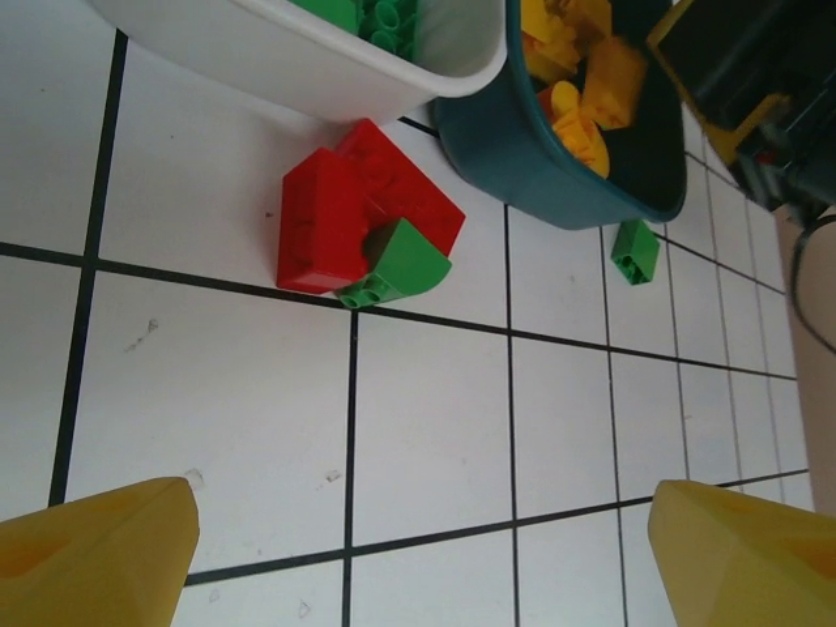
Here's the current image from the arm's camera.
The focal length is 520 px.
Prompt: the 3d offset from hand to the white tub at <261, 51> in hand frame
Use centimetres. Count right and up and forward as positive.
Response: [-5.3, +7.5, +12.3]

